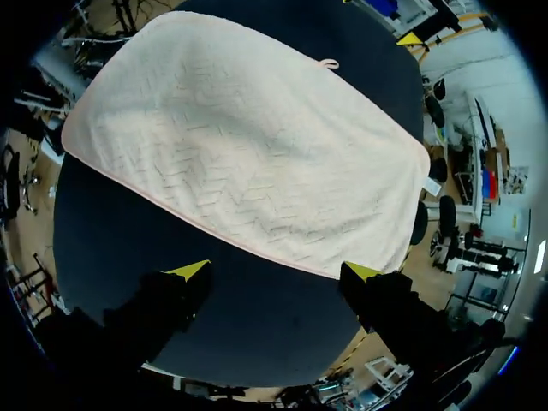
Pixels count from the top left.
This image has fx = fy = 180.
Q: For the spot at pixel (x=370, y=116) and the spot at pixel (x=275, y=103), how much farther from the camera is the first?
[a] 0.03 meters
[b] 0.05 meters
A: [b]
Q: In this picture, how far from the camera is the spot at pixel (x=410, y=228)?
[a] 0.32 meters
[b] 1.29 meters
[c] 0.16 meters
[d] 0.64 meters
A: [a]
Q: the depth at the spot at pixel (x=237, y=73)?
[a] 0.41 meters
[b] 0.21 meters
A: [b]
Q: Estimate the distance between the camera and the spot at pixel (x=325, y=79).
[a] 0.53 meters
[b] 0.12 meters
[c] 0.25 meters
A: [c]
